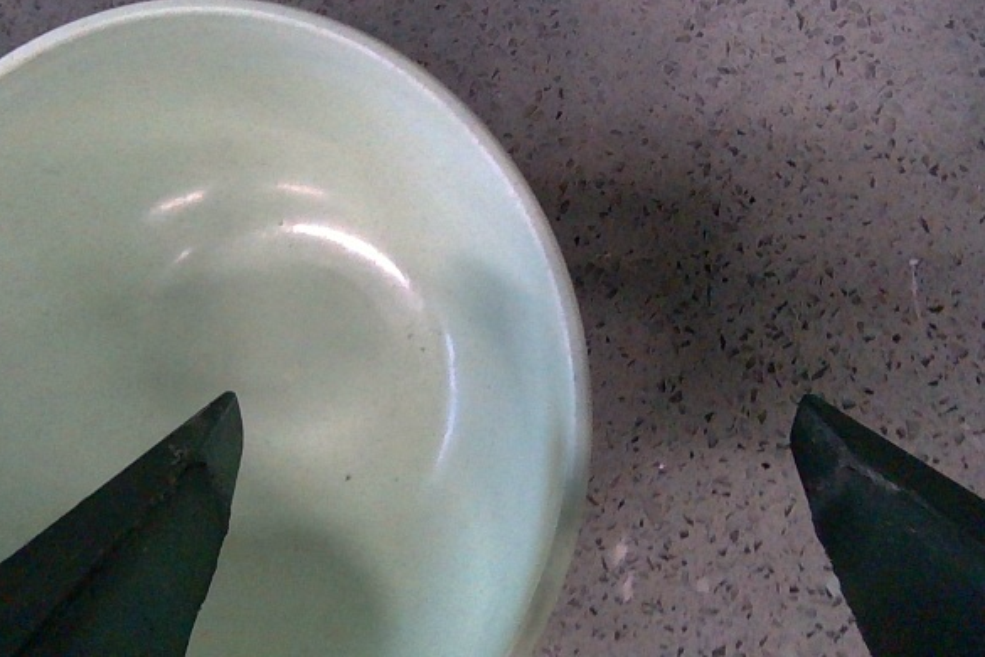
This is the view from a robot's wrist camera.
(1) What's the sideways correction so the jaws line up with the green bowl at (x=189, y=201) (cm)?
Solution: 6.7 centimeters left to line up with the green bowl at (x=189, y=201).
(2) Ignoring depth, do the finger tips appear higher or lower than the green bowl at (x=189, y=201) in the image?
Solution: In the image, the finger tips appear lower than the green bowl at (x=189, y=201).
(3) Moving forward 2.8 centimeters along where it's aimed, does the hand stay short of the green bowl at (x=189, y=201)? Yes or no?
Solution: Yes
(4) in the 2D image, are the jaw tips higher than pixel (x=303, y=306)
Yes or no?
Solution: No.
